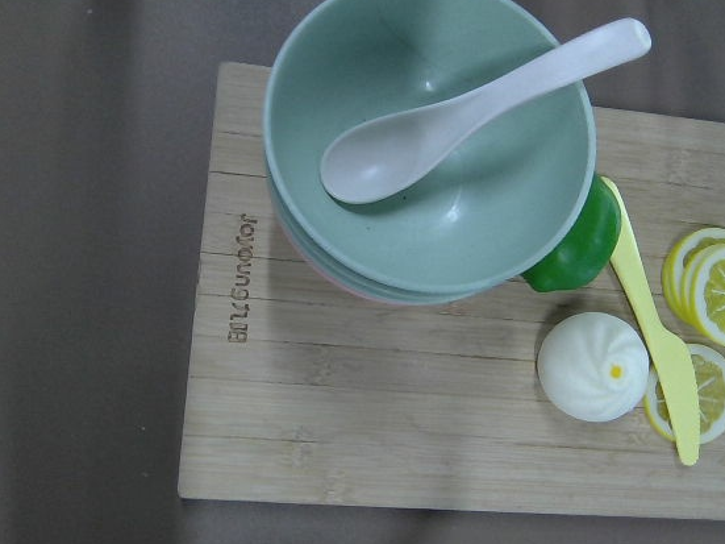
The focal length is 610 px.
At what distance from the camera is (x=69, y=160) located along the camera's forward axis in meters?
0.337

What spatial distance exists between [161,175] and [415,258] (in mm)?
158

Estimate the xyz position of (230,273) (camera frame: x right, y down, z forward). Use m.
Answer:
(-0.073, 0.001, 0.336)

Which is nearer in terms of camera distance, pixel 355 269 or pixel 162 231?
pixel 355 269

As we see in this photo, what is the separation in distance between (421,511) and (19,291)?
25.4 centimetres

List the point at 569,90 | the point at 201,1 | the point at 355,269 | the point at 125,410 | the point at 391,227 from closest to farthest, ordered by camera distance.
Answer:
the point at 355,269 → the point at 569,90 → the point at 391,227 → the point at 125,410 → the point at 201,1

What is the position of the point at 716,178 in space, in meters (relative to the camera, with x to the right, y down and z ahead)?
(0.219, -0.058, 0.378)

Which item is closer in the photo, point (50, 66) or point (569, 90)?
point (569, 90)

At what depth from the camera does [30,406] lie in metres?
0.325

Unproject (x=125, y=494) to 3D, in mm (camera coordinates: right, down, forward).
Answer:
(-128, 121, 328)

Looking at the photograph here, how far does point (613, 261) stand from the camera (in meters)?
0.357

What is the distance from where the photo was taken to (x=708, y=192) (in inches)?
14.84

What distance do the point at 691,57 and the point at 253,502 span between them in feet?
1.249

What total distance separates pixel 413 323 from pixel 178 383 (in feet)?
0.445

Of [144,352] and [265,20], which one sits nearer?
[144,352]

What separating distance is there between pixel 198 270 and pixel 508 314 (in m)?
0.180

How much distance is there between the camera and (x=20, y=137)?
13.17 inches

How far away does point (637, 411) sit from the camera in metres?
0.361

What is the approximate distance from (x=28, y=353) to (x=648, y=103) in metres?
0.393

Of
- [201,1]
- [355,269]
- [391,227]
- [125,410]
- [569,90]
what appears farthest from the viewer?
[201,1]

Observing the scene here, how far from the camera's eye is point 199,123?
1.137 feet

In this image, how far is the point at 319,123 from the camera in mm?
279

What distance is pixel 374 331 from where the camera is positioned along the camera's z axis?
344mm
